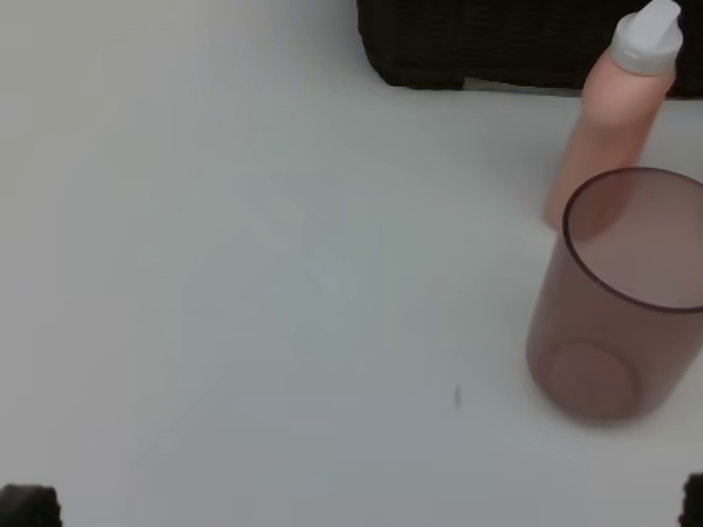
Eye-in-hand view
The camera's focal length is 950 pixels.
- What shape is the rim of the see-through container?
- Round
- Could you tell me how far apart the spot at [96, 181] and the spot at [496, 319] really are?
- 21 centimetres or so.
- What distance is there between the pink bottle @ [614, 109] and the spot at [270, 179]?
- Approximately 17 centimetres.
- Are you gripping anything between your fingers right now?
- No, nothing.
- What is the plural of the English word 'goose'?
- Geese
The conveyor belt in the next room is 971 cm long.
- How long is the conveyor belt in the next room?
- 971 cm
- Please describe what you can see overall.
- A translucent brownish-pink cup stands on a plain white surface at the right, with a pink bottle with a white top just behind it. Part of a dark, woven-looking object shows along the top edge. Most of the surface is empty, and dark tips are visible in the two bottom corners.
